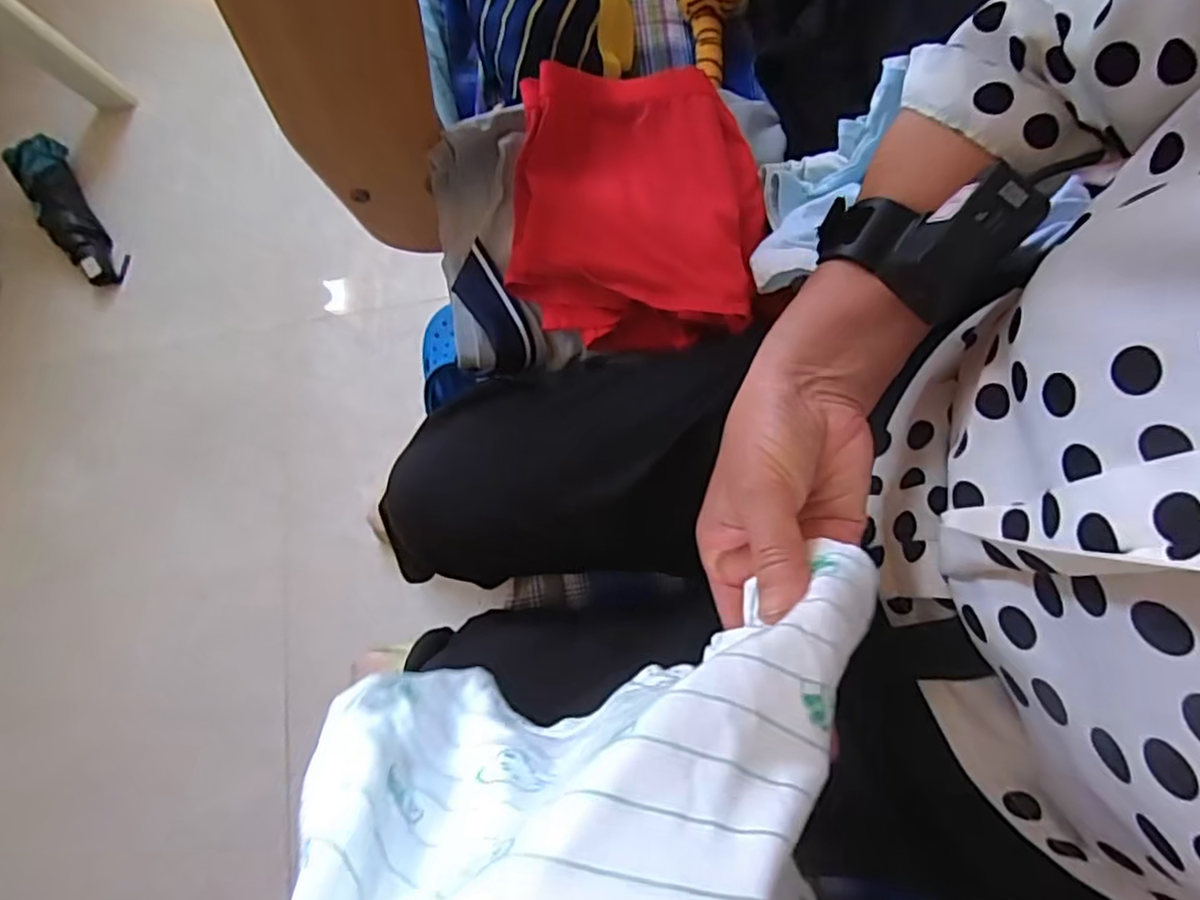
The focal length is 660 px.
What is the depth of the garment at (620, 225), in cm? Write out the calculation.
Edge pixels: (636, 77), (636, 351)
True size ~ 20.3 cm
Size in pixels = 351 - 77 = 274 px
Depth = focal length * true size / size in pixels = 660 * 20.3 / 274 = 48.9 cm
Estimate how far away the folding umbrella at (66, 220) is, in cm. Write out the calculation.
Edge pixels: (25, 138), (109, 287)
True size ~ 26.3 cm
Size in pixels = sqrt((109 - 25)**2 + (287 - 138)**2) = 171 px
Depth = focal length * true size / size in pixels = 660 * 26.3 / 171 = 101.5 cm
